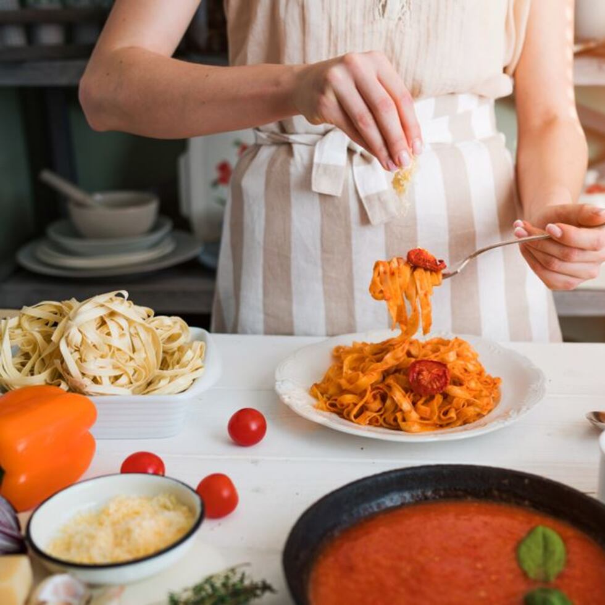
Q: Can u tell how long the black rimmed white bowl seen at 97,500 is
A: 13.9 centimeters
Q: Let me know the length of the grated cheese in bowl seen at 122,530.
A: 11.6 centimeters
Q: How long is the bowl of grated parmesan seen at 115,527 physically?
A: 13.6 centimeters
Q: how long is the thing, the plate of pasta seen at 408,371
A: 26.4 centimeters
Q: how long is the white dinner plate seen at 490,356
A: 26.9 centimeters
